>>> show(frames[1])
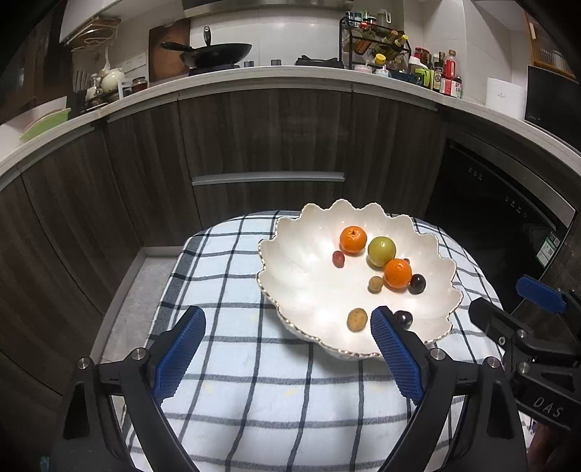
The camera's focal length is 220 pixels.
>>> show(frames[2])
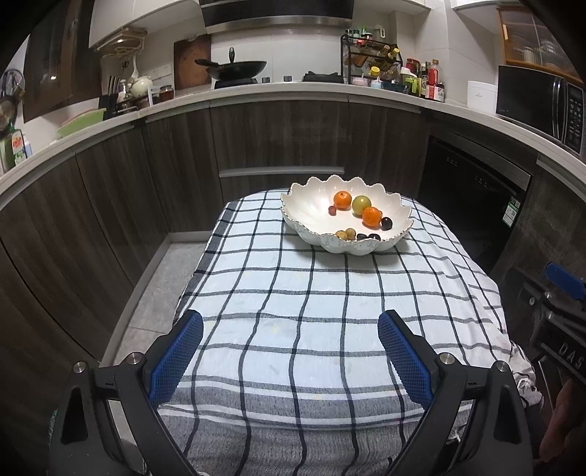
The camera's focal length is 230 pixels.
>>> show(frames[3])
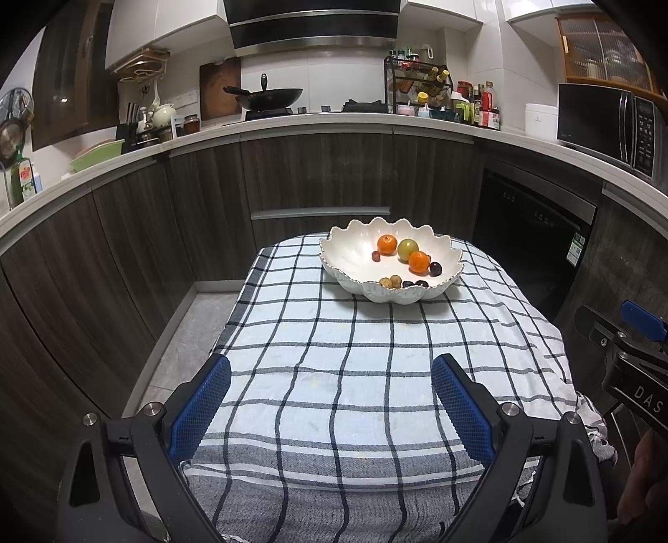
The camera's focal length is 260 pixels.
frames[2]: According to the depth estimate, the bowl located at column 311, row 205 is 54.4 centimeters from the camera.
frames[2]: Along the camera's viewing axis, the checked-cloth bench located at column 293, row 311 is 32.5 centimeters out.
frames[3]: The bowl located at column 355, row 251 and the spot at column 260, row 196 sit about 60.8 centimeters from each other.
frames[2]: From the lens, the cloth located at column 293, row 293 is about 35.5 centimeters away.
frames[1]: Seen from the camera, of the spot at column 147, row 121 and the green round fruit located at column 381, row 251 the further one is the spot at column 147, row 121.
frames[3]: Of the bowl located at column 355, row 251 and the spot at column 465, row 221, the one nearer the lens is the bowl located at column 355, row 251.
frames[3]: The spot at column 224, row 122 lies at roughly 120.9 centimeters from the camera.
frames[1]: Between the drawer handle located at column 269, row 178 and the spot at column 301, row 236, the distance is 50.0 centimeters.
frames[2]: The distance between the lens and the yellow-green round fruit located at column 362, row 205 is 49.8 centimeters.
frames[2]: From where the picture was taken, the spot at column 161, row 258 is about 112.4 centimeters away.
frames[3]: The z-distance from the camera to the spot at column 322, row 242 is 50.8 centimeters.
